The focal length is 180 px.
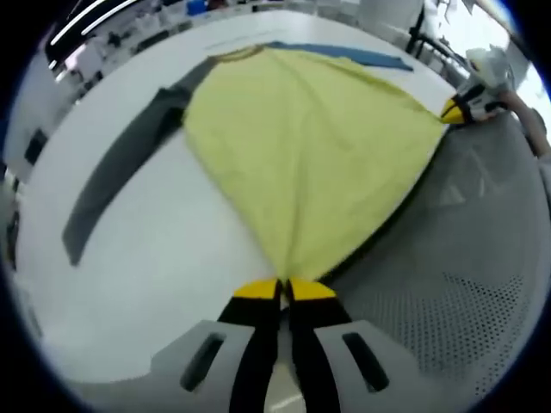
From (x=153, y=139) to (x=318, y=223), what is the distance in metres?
0.230

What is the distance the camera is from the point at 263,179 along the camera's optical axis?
6.38 inches

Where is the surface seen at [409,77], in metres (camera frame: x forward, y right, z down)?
(0.310, 0.337, -0.329)

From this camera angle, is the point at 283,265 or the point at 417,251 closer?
the point at 283,265

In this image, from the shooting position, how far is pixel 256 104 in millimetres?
213

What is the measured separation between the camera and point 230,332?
5.5 centimetres

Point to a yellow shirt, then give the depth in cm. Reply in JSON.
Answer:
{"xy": [301, 146], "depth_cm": 18.0}

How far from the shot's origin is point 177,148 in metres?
0.188

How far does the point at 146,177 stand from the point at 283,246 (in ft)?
0.578

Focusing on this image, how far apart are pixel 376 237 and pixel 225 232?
0.139 meters

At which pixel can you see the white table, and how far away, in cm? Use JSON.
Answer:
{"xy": [173, 258], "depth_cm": 13.9}

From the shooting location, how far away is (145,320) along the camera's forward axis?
111mm

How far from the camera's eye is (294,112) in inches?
7.98

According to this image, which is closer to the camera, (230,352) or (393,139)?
(230,352)

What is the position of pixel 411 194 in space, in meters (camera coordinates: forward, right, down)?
(0.177, 0.152, -0.008)

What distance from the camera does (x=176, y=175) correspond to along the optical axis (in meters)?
0.173

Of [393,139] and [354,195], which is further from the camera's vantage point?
[393,139]

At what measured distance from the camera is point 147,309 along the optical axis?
117 mm

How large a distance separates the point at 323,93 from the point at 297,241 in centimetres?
21.5
